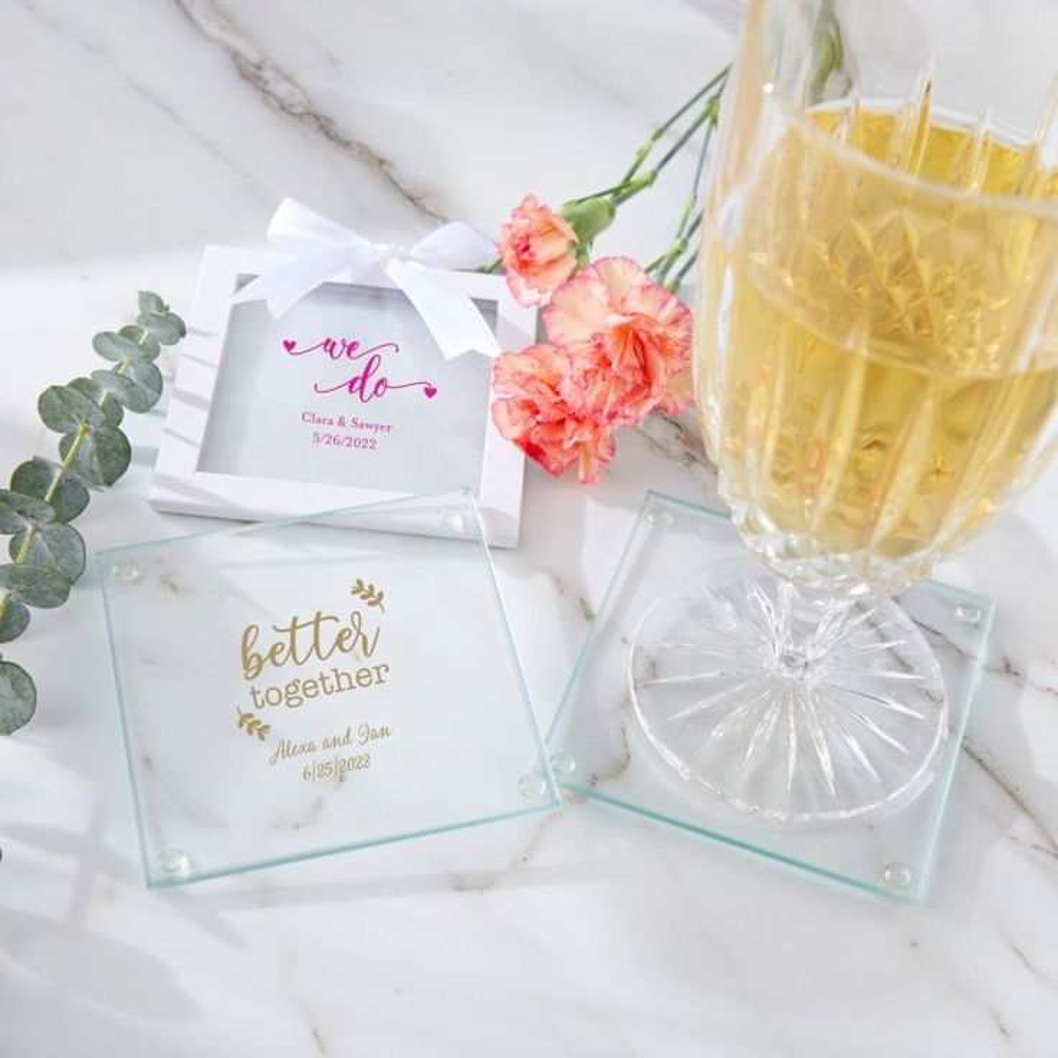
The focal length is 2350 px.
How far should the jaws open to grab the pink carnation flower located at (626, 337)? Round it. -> 4cm
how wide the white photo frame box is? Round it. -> 8cm
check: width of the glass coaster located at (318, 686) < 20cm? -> yep
